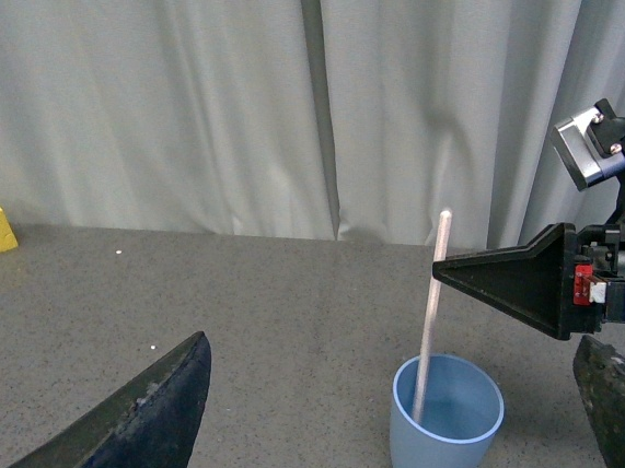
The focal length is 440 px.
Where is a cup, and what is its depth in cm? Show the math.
Location: (442, 443)
Edges: (389, 425), (496, 433)
Size in the image = √((496 − 389)² + (433 − 425)²) = 107 px
Actual size ≈ 7.5 cm
Distance from the camera = focal length × actual size / size in the image = 440 × 7.5 / 107 = 30.8 cm
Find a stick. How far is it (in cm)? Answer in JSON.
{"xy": [429, 327], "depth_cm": 30.9}
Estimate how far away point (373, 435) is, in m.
0.401
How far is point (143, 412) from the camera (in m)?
0.073
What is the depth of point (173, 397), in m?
0.081
